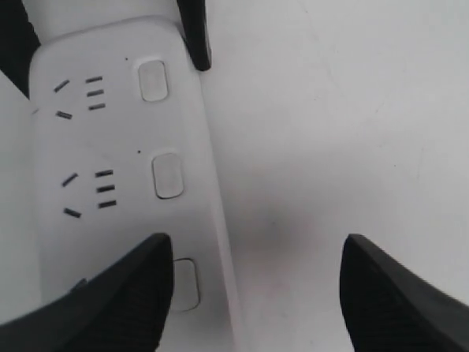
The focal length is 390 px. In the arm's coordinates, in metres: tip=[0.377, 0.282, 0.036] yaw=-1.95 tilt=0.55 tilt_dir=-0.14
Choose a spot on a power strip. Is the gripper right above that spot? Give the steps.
Power strip: at (127, 170)
Where the gripper would land: (268, 271)
Error right in the picture ≈ -0.055 m
Error up in the picture ≈ 0.040 m
Picture right, in the arm's axes = (cos(yaw), sin(yaw)) = (cos(-1.95), sin(-1.95)) = (-0.370, -0.929)
Picture up, in the arm's axes = (-sin(yaw), cos(yaw)) = (0.929, -0.370)
Move = error right × picture right + error up × picture up = -0.055 × (-0.370, -0.929) + 0.040 × (0.929, -0.370) = (0.058, 0.036) m
New position = tip + move = (0.377, 0.282) + (0.058, 0.036) = (0.435, 0.318) m
Length of the move = √(0.058² + 0.036²) = 0.068 m
Lined up (within 0.02 m)? 0.068 ≥ 0.02, so no
